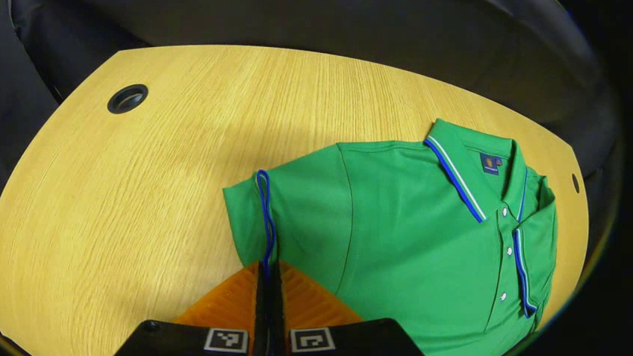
Query: Depth reading at the surface at [270, 240] (cm)? Format: JSON
Result: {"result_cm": 14.7}
Query: how far away is the surface at [103, 127] from the camera in this shot
(in cm) Format: JSON
Result: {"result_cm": 16.2}
Query: What is the direct line distance between the surface at [219, 80] and the surface at [237, 62] (cm)? Format: JSON
Result: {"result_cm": 4.7}
Query: the surface at [219, 80] vs the surface at [340, 192], which is further away
Format: JSON
Result: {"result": "surface at [219, 80]"}
